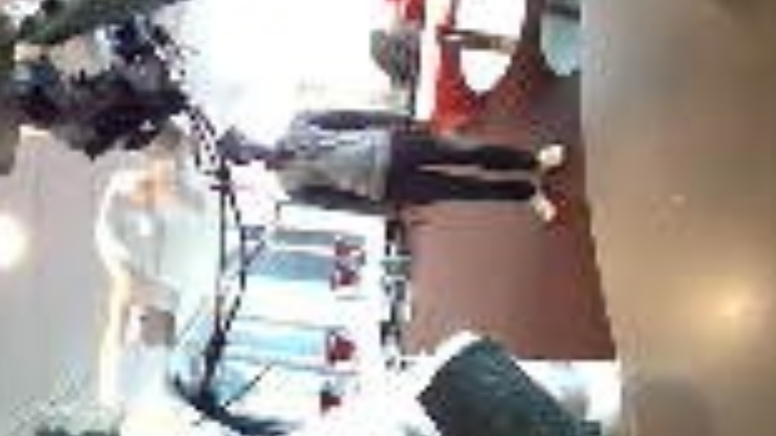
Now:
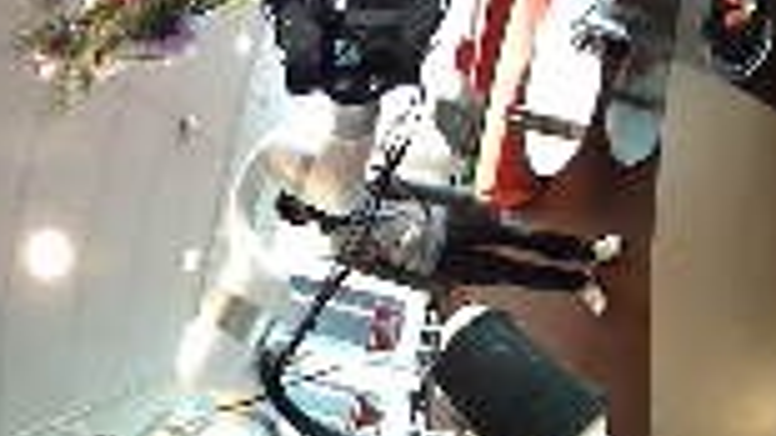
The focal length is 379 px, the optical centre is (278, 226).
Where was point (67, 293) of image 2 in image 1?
[25, 279]
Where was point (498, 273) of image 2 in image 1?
[448, 191]
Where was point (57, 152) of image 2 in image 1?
out of view
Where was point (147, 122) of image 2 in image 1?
hidden
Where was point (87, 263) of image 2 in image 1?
[40, 247]
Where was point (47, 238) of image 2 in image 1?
out of view
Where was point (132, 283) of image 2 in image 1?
[90, 256]
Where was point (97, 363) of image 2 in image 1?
[70, 342]
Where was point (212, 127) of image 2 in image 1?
hidden
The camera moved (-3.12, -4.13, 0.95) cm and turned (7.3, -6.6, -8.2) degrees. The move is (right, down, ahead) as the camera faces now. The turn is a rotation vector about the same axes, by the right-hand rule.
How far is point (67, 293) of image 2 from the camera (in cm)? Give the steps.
In image 1: (25, 279)
Lens distortion: too large to triangulate
Depth: about 223.5 cm
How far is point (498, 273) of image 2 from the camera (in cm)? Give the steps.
In image 1: (448, 191)
Lens distortion: too large to triangulate
Depth: about 153.1 cm
